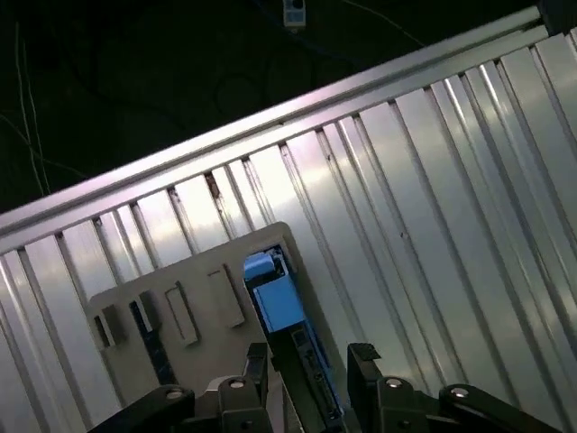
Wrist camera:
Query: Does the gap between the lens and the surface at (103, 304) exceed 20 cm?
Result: Yes
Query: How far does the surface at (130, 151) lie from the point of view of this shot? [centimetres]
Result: Approx. 118.2 cm
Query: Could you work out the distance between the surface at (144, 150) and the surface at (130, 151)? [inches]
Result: Approx. 1.9 in
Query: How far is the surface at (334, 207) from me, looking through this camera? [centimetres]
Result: Approx. 35.6 cm
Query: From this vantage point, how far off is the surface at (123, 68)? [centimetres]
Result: Approx. 118.7 cm
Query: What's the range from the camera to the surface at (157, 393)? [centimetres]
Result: Approx. 10.8 cm
